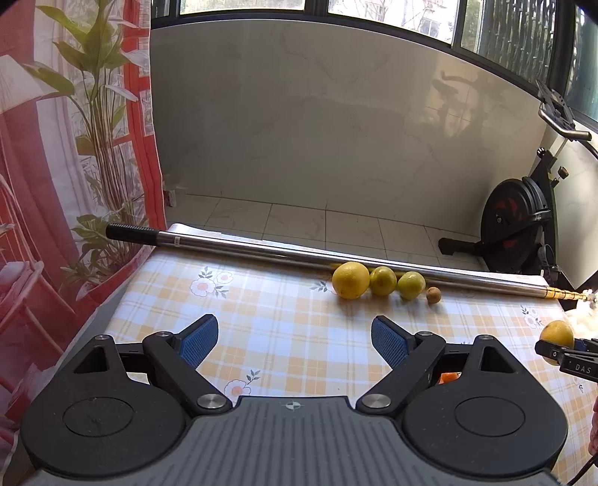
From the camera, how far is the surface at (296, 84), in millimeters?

1115mm

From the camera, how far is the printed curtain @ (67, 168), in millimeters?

474mm

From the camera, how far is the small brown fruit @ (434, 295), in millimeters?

423mm

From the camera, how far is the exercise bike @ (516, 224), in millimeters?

987mm

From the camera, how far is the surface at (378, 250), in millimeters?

1324mm

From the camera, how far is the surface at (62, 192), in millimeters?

479mm

